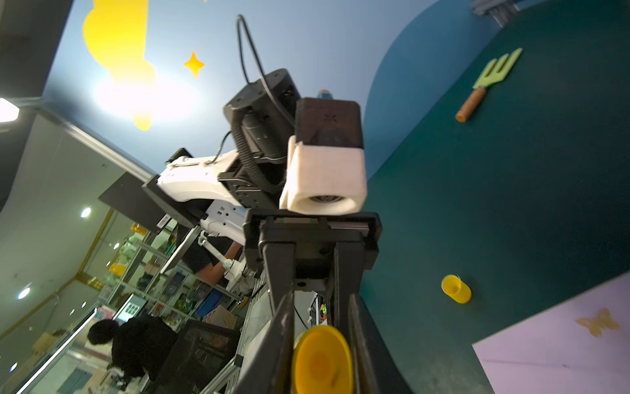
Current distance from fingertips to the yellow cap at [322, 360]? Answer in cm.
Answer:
1.7 centimetres
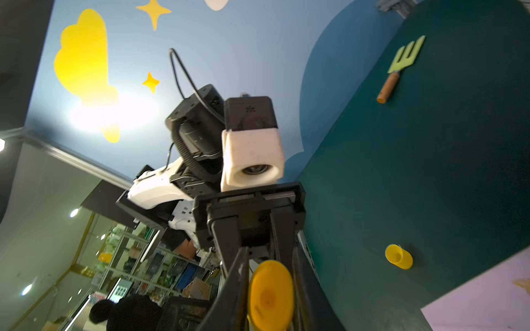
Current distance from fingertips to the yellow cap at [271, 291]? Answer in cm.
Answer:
1.5 centimetres
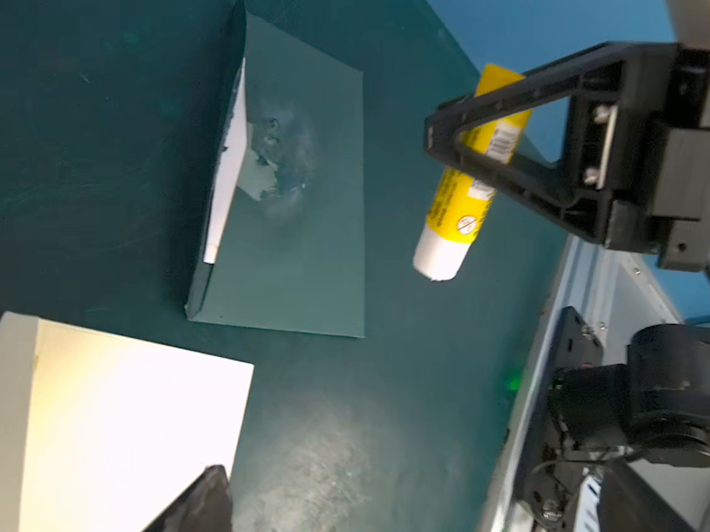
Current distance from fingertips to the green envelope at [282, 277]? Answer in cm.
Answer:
18.8 centimetres
